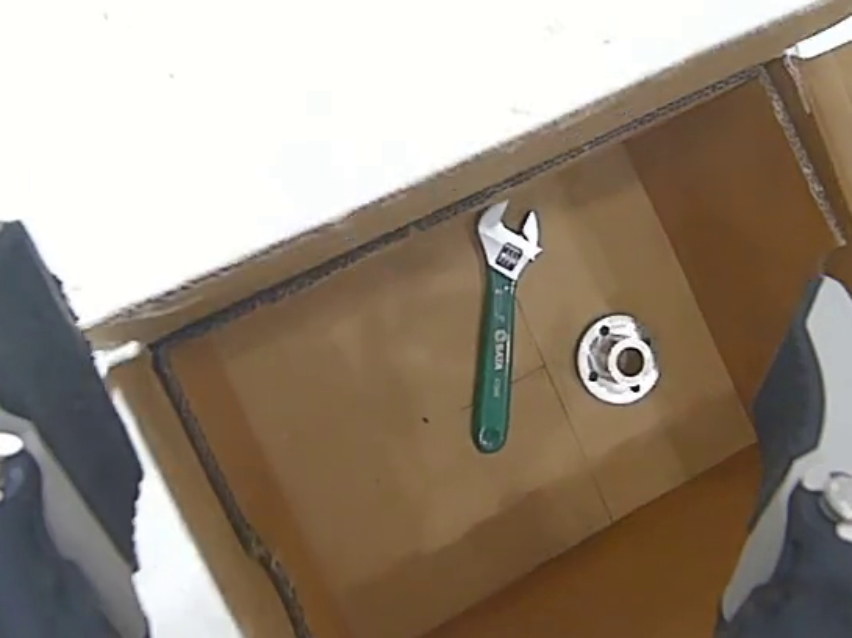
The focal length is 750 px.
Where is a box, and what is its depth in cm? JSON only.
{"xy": [404, 576], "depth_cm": 44.4}
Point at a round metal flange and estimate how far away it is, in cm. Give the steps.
Location: (613, 358)
Edges: (595, 323), (635, 401)
Size in the image = √((635 − 595)² + (401 − 323)²) = 88 px
Real size ≈ 5.6 cm
Depth = focal length × real size / size in the image = 750 × 5.6 / 88 = 47.7 cm
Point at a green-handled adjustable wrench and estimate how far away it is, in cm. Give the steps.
Location: (508, 249)
Edges: (504, 445), (509, 229)
Size in the image = √((509 − 504)² + (445 − 229)²) = 216 px
Real size ≈ 13.2 cm
Depth = focal length × real size / size in the image = 750 × 13.2 / 216 = 45.8 cm
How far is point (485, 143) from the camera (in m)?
0.498
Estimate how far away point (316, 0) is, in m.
0.508
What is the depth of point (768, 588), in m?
0.079
